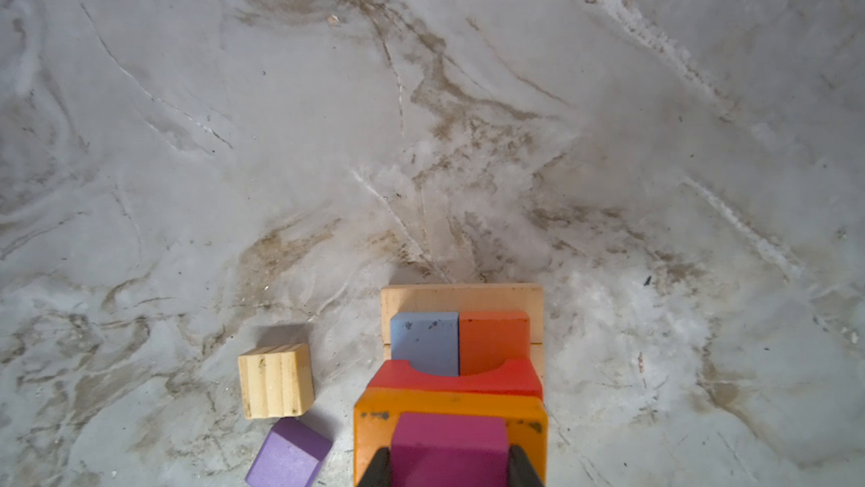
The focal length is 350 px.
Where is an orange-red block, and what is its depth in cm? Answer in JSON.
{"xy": [493, 339], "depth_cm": 14.3}
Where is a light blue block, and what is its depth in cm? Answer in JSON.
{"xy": [424, 341], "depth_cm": 14.5}
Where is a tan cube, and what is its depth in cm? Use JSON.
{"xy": [275, 386], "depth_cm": 16.7}
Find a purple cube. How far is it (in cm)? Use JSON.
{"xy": [288, 463], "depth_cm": 16.9}
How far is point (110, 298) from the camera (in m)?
0.184
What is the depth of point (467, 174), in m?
0.169
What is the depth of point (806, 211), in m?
0.161
